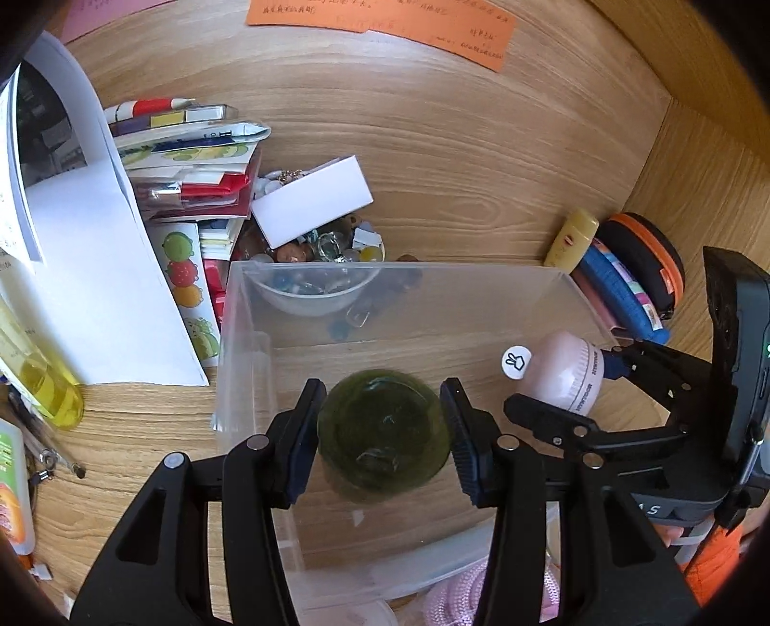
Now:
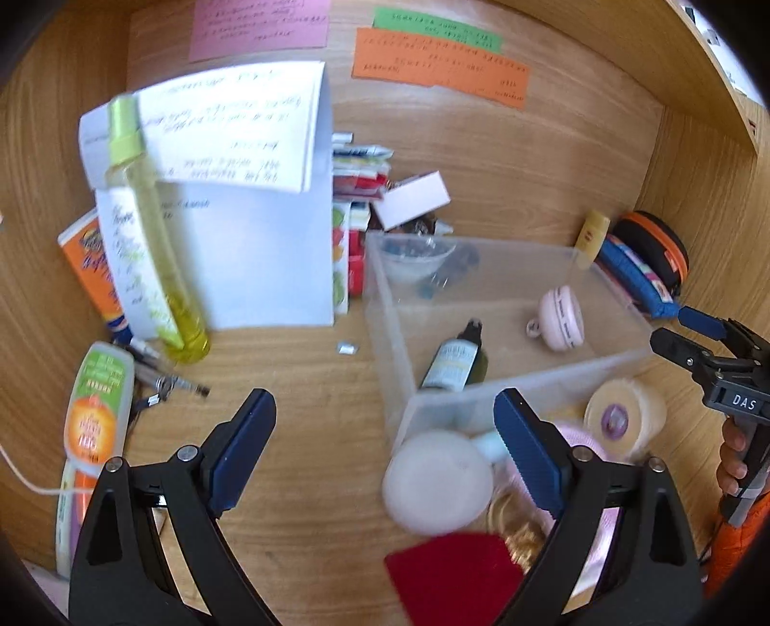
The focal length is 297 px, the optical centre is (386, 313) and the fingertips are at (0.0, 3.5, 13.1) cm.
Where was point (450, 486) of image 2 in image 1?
out of view
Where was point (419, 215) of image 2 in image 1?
[324, 223]
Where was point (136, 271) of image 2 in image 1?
out of view
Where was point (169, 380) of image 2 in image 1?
[51, 454]
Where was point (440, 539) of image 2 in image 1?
out of view
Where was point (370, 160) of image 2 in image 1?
[231, 147]
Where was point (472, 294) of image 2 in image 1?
[406, 330]
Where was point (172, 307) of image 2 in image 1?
[28, 379]
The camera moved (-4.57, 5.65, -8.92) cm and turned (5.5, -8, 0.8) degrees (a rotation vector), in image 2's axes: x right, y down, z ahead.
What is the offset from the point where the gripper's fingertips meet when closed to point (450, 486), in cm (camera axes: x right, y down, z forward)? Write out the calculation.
Match in image 1: out of view, so can't triangulate
Depth ≈ 14.5 cm
Right of the camera ≈ 3.6 cm
Down from the camera ≈ 9.8 cm
From the fingertips = (right, down, depth) - fingertips = (3.6, 9.8, 14.5) - (0.0, 3.5, 13.1) = (3.6, 6.3, 1.4) cm
Between the fingers? no
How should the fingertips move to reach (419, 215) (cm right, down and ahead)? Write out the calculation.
Match in image 1: (324, 223)
Lens distortion: small
Without the rotation = (324, 223) rotated by (-5.5, 8, -0.8) degrees = (366, 255)
Parallax in x = 366 - 419 = -53 px
Pixels from centre = 366 - 386 = -20 px
Depth = (focal length × move right - pixels from centre × move ahead) / parallax = (297 × (-4.57) - (-20) × (-8.92)) / (-53) = (-1357.29 - 178.4) / (-53) = -1535.69 / (-53) = 29.0 cm
Right of the camera ≈ 3.3 cm
Down from the camera ≈ -10.0 cm
From the fingertips = (right, down, depth) - fingertips = (3.3, -10.0, 29.0) - (0.0, 3.5, 13.1) = (3.3, -13.5, 15.9) cm
Between the fingers? no
